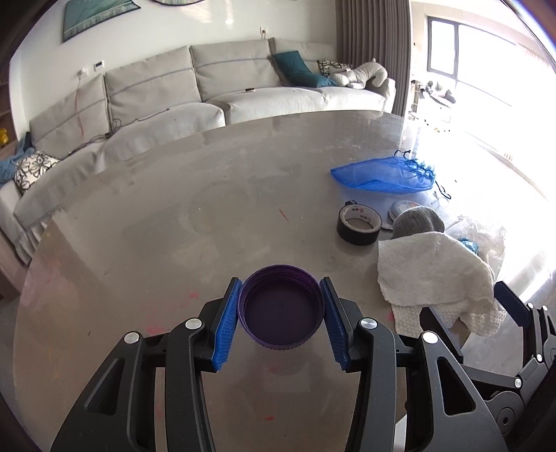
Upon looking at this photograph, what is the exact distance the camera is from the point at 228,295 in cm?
9.8

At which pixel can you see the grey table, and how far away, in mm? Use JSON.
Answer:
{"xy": [174, 226], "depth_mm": 239}

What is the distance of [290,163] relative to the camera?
1.119ft

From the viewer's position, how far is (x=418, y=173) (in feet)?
0.892

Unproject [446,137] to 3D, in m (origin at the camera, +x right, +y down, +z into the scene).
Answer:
(0.630, -0.356, 0.558)

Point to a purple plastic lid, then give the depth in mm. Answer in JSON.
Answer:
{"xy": [280, 313], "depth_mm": 109}

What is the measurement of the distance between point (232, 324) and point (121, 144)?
1.134m

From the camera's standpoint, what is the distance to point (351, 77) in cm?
142.7

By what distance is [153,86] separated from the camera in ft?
3.507

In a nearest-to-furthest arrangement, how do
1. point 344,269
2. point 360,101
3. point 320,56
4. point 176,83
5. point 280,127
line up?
point 344,269
point 280,127
point 176,83
point 360,101
point 320,56

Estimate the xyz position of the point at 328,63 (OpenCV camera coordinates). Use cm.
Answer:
(48.8, -165.8, 157.0)

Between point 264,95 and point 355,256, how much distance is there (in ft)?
4.044

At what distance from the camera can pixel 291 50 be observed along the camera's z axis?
143.2 centimetres

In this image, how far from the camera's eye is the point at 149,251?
211 millimetres

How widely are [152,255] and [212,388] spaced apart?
0.156 m

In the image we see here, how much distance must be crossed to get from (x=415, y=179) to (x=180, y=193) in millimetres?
353

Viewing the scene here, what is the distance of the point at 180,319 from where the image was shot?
155mm

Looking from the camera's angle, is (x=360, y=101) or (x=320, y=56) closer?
(x=360, y=101)

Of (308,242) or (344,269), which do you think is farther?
(308,242)
